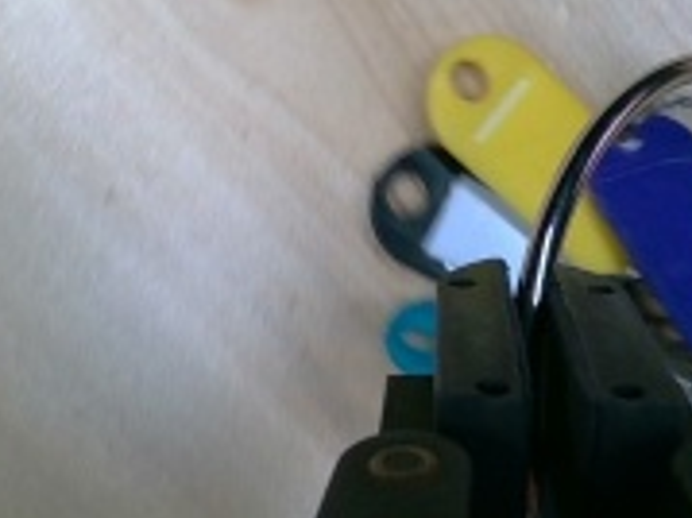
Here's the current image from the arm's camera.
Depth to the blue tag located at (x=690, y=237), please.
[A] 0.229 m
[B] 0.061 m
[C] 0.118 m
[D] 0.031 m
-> [C]
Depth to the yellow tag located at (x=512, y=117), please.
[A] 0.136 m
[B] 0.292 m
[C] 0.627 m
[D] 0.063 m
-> [A]
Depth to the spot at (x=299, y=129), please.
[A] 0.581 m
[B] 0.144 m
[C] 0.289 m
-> [B]
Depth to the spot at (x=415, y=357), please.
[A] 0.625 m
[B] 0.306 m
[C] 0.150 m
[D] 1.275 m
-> [C]
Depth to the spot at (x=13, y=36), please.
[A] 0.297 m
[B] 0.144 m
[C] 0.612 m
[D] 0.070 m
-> [B]
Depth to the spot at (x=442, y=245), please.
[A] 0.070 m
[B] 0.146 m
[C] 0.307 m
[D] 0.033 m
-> [B]
